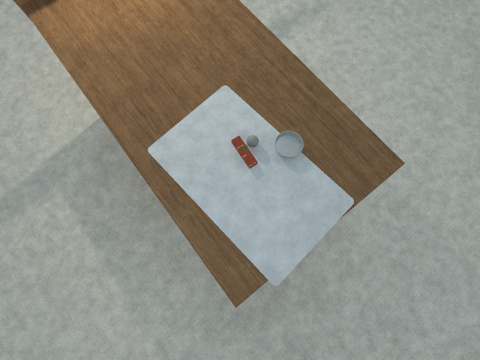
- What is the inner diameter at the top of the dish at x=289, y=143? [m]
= 0.098
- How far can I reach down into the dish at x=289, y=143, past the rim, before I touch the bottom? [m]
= 0.024
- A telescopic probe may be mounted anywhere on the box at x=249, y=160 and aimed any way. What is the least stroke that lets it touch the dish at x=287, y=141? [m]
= 0.080
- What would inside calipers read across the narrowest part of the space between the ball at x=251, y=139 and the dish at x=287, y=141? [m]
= 0.057
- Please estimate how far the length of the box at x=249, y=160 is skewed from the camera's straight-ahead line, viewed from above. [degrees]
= 31
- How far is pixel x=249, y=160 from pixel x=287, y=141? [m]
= 0.163
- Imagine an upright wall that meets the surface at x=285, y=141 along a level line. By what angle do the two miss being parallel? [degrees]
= 90
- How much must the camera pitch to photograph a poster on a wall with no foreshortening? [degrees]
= 74
